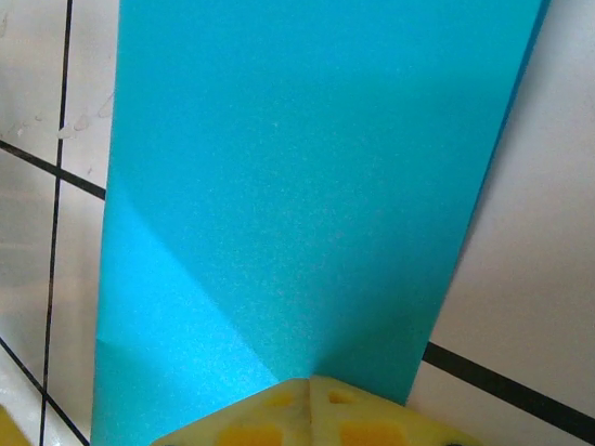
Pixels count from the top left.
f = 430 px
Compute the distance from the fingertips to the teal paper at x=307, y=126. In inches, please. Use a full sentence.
From the fingertips, the distance to the teal paper at x=307, y=126 comes to 2.3 inches.

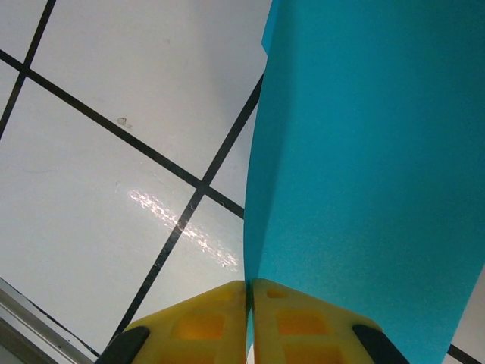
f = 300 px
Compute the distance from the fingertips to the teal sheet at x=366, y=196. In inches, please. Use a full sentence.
From the fingertips, the distance to the teal sheet at x=366, y=196 comes to 2.1 inches.

